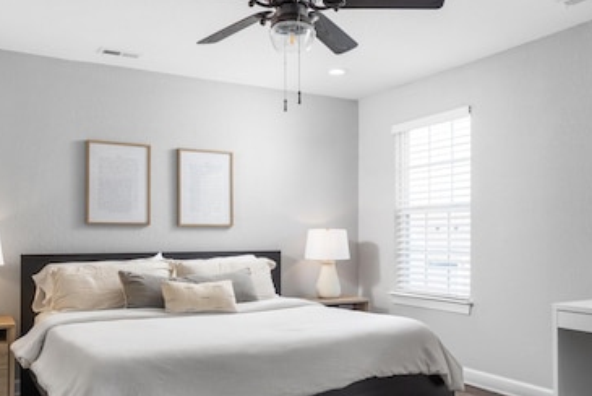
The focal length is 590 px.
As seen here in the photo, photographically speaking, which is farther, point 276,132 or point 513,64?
point 276,132

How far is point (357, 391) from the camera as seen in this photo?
122 inches

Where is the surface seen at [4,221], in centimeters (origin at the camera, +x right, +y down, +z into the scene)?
(-214, 18, 436)

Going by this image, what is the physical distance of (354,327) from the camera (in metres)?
3.32

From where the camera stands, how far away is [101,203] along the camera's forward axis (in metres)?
4.70

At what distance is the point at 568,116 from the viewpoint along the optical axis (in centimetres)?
397

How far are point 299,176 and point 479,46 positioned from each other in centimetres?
205

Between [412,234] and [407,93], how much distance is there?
1256mm

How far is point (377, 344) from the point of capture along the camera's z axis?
3.19 metres

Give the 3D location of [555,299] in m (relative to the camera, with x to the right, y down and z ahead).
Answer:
(1.76, 0.69, 3.98)

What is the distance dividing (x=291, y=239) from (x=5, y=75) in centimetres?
271

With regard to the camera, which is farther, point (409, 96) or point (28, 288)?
point (409, 96)

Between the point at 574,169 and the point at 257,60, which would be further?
the point at 257,60

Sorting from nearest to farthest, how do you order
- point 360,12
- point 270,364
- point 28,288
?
point 270,364 < point 360,12 < point 28,288

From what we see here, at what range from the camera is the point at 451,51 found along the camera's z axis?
4.45m

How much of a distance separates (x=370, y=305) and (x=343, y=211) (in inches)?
37.9

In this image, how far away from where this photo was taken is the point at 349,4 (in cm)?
271

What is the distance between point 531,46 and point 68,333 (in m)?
3.56

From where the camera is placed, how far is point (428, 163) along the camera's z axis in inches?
203

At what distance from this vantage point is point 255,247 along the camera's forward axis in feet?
17.7

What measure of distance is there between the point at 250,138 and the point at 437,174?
5.52ft

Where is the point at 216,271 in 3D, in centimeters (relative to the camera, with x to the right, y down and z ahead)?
(-62, 58, 464)

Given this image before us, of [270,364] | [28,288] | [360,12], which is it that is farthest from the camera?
[28,288]
